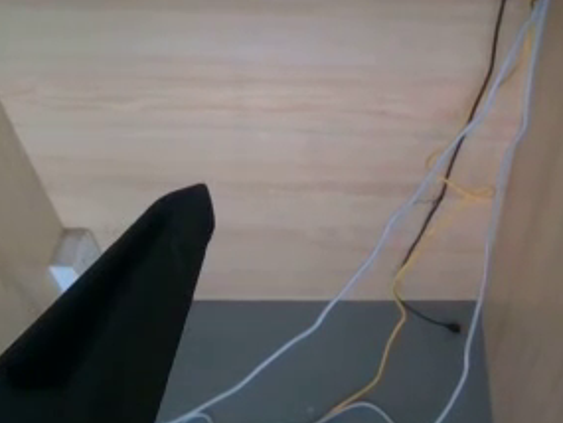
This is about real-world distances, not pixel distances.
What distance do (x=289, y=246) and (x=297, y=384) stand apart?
0.787ft

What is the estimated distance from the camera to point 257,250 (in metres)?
1.177

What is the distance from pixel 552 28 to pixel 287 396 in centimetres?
73.7

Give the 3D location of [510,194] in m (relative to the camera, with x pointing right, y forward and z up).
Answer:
(0.347, 0.963, 0.025)

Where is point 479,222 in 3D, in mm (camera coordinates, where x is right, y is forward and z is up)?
(325, 1052, -19)

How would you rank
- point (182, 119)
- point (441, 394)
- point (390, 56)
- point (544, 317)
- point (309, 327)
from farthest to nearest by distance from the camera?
point (309, 327) > point (441, 394) > point (182, 119) > point (390, 56) > point (544, 317)

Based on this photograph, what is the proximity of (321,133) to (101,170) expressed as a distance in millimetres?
346

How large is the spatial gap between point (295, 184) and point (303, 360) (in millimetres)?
335

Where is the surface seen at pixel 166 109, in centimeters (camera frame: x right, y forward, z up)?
(-15.1, 97.9, 14.0)

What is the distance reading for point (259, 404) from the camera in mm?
1150

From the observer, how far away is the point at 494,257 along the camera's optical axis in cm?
106.4

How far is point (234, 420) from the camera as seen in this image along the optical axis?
1139mm

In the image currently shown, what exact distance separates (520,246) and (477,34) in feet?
0.968

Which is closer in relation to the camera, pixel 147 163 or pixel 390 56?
pixel 390 56

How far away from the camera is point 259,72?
0.909 m

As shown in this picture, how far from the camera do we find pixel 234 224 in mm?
1136

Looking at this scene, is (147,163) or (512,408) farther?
(147,163)

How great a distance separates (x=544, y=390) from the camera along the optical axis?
750 millimetres

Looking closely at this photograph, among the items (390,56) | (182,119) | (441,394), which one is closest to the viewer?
(390,56)

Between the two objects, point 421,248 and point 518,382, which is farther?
point 421,248

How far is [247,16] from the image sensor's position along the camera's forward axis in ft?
2.804

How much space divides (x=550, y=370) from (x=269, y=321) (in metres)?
0.612

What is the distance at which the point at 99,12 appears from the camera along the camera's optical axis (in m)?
0.886
